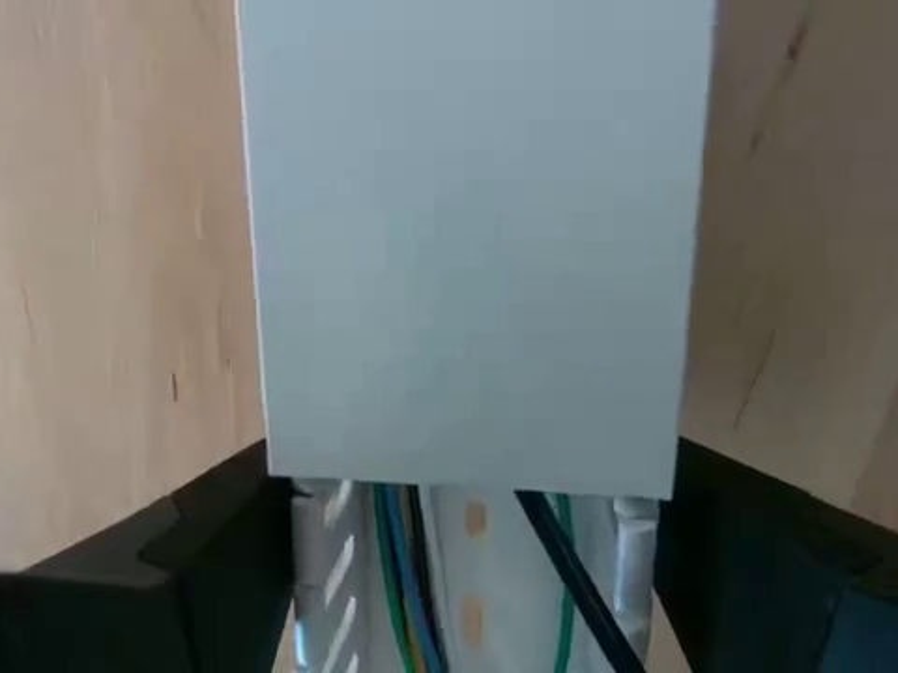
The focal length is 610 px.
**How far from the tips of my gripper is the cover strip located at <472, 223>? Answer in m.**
0.053

